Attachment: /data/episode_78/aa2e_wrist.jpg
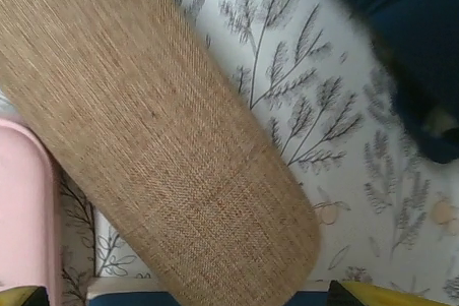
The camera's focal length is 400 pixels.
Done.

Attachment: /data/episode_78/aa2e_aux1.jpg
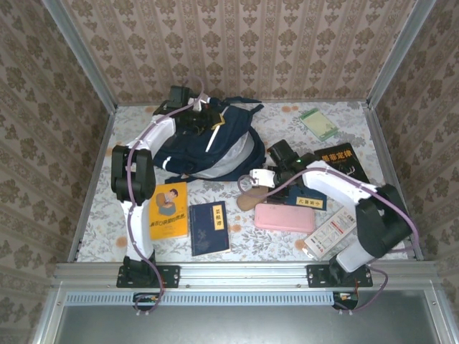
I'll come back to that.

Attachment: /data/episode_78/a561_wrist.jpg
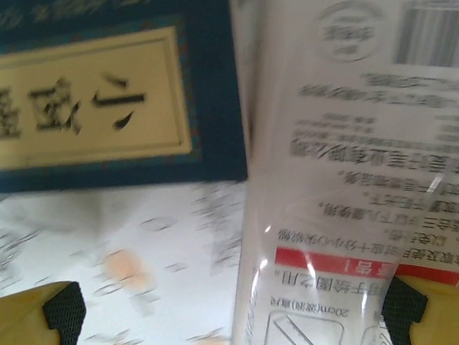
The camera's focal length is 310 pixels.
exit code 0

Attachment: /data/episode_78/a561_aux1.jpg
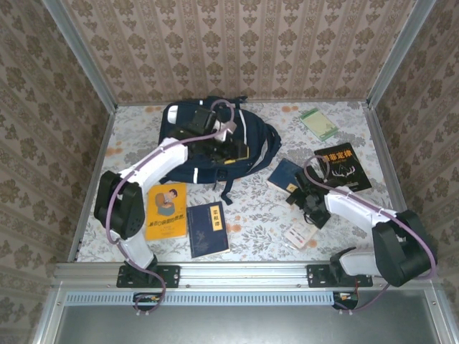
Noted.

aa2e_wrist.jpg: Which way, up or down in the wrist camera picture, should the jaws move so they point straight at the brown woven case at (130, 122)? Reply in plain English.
In the picture, up.

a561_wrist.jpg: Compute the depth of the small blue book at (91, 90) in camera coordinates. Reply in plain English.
I'd estimate 8.2 centimeters.

